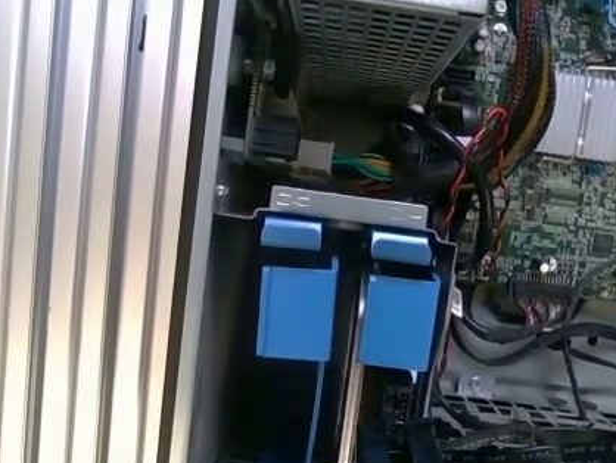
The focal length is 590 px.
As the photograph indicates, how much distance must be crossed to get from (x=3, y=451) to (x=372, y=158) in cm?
26.1

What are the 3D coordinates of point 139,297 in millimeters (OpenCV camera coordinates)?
(-91, 36, 322)

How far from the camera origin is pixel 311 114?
11.41 inches

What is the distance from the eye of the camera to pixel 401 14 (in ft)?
0.524

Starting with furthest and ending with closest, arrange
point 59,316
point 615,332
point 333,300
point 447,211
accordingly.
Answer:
point 59,316
point 615,332
point 447,211
point 333,300

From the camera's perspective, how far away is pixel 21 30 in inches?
12.51

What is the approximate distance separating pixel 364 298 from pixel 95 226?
7.98 inches

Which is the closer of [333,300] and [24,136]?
[333,300]

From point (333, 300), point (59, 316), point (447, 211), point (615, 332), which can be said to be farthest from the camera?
point (59, 316)

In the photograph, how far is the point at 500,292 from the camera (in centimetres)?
30.1

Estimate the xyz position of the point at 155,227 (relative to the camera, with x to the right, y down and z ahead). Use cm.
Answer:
(-8.2, -0.2, 32.1)

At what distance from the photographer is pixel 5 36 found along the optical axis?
318 millimetres

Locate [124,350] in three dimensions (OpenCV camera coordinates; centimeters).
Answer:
(-10.0, 6.5, 32.2)

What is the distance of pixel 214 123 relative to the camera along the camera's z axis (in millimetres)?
152

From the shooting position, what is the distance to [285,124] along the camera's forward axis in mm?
184

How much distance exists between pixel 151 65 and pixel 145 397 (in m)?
0.179

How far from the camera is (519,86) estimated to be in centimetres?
22.9

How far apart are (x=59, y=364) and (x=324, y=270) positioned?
0.219 metres

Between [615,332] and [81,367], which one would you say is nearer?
[615,332]

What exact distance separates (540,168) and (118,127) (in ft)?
0.728

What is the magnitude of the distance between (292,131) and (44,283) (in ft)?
0.668

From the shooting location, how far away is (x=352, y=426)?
17.4cm
